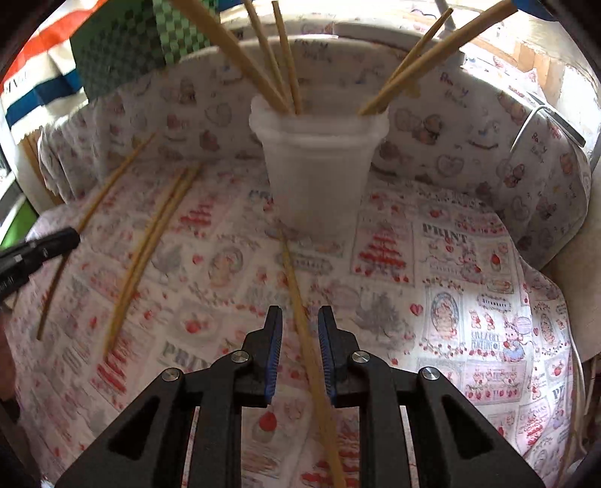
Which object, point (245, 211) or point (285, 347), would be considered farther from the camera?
point (245, 211)

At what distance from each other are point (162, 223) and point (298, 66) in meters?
0.204

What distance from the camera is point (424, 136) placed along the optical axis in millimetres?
188

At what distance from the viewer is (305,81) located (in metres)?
0.173

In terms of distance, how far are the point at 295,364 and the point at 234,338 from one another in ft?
0.145

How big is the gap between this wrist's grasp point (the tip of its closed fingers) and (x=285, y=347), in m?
0.028

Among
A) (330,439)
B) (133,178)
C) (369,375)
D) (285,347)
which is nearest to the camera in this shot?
(369,375)

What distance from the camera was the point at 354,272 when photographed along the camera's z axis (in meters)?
0.172

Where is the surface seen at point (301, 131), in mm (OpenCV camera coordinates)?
(1, -66, 113)

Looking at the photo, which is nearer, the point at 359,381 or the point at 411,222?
the point at 359,381

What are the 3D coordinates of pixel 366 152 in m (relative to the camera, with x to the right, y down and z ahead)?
(0.041, -0.063, 0.130)

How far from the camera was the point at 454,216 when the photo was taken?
0.207 meters

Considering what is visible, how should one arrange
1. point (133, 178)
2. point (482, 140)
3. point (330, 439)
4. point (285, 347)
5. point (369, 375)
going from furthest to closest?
point (133, 178) > point (482, 140) > point (285, 347) > point (330, 439) > point (369, 375)

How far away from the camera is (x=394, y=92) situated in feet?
0.300

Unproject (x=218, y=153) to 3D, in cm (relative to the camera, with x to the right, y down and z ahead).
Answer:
(-10.6, -12.8, 26.4)

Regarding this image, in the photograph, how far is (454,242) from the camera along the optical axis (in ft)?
0.615

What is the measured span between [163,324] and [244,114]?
0.219 metres

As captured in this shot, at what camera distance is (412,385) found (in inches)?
2.48

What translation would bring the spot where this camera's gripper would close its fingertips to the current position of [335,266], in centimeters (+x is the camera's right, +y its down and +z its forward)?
(2.6, -2.6, 4.6)

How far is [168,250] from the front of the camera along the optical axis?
0.612ft

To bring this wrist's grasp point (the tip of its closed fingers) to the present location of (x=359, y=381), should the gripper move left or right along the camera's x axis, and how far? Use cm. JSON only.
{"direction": "right", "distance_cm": 1.9}

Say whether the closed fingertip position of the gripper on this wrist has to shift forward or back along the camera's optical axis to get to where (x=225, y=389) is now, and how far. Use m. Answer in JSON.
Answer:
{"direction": "back", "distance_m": 0.069}

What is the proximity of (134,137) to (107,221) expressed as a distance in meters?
0.137

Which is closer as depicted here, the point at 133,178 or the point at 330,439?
the point at 330,439

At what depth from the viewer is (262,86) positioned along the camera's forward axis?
87mm

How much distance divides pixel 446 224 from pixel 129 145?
44.4 centimetres

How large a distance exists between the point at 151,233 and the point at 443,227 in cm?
29.3
